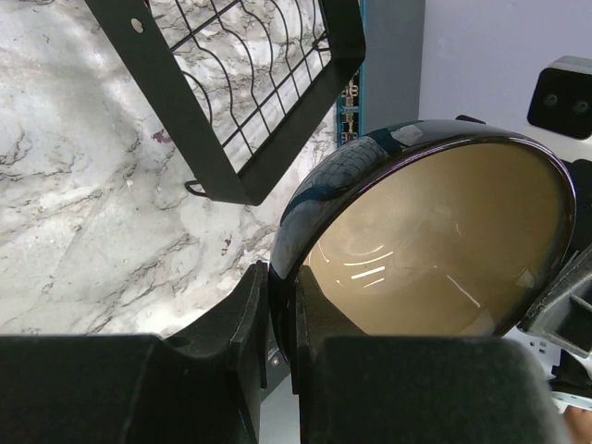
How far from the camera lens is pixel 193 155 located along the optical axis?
0.942 feet

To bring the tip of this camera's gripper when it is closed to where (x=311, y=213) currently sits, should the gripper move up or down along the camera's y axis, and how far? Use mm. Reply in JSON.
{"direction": "up", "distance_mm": 23}

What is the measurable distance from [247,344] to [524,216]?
0.463 feet

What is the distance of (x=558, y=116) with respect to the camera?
0.787 ft

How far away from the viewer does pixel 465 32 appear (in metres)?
0.692

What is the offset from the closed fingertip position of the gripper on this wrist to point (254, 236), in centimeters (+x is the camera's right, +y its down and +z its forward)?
(-4.6, -0.7, 28.4)

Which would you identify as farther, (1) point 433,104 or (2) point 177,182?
(1) point 433,104

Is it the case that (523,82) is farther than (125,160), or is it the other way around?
(523,82)

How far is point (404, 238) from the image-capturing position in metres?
0.175

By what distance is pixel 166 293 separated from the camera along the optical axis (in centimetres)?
33.5

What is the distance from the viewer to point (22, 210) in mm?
228

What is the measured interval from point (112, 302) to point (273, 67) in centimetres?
30.0

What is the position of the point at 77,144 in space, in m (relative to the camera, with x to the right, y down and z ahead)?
(-0.155, -0.057, 0.250)

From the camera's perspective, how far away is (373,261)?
176 mm

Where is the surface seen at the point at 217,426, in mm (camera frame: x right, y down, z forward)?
(-12, 30, 54)

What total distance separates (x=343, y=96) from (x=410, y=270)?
421 millimetres

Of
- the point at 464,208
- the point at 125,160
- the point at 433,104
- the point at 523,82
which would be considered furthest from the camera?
the point at 433,104

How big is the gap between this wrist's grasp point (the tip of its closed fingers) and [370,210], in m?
0.048

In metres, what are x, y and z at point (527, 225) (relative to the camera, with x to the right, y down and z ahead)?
(0.101, -0.001, 0.159)

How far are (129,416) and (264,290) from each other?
83 mm

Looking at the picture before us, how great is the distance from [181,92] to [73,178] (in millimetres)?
99

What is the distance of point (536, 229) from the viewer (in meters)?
0.158

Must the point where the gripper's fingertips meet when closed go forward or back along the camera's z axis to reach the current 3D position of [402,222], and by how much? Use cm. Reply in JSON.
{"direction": "forward", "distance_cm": 2.1}

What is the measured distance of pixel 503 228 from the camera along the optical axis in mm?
165

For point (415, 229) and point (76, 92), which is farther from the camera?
point (76, 92)

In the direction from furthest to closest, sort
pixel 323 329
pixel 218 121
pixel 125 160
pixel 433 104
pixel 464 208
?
pixel 433 104 > pixel 218 121 > pixel 125 160 > pixel 464 208 > pixel 323 329

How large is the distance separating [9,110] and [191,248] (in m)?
0.178
